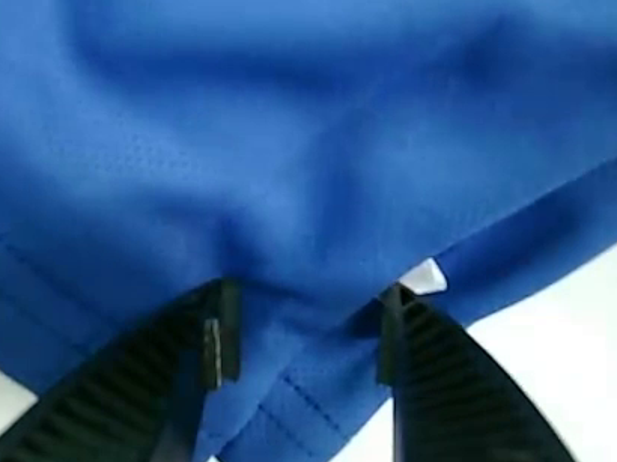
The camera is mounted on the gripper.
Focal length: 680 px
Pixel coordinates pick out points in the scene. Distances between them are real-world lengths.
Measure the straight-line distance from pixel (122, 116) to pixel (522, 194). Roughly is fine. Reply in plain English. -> Roughly 7 centimetres in a straight line.
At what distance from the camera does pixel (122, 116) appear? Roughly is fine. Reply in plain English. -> About 12 centimetres from the camera.
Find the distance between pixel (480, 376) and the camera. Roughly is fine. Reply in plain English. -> The camera is 10 centimetres from pixel (480, 376).
